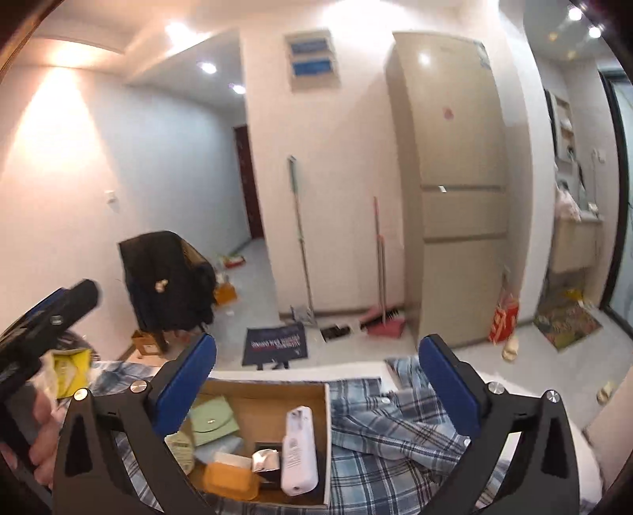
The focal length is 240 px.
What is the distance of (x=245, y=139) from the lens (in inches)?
150.86

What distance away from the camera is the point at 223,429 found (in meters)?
0.261

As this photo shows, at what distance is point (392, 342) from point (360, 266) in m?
0.556

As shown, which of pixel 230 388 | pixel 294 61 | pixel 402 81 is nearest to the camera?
pixel 230 388

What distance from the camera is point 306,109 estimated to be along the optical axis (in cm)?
132.5

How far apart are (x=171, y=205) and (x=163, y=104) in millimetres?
1247

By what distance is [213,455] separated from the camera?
0.224 metres

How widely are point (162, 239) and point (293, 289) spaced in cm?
98.2

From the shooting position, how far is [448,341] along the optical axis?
1258 millimetres

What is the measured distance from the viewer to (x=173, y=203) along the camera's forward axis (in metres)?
2.293

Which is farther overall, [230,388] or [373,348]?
[373,348]

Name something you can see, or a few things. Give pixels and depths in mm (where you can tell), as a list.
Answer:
- blue-and-white plaid cloth (396, 428): 242 mm
- long white plastic remote control (300, 452): 206 mm
- rounded orange case (232, 479)
- white counter (301, 372): 403 mm
- open brown cardboard box (273, 400): 334 mm
- dark printed bag (276, 345): 1580 mm

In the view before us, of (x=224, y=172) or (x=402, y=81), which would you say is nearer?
(x=402, y=81)

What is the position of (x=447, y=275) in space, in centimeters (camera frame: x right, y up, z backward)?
(67.4, -5.4, -111.4)

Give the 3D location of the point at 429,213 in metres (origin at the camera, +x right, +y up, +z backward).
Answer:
(0.528, 0.235, -1.022)

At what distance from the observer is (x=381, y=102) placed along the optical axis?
1251mm

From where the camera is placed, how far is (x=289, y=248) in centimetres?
166.2

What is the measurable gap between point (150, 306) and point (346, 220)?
1393 millimetres
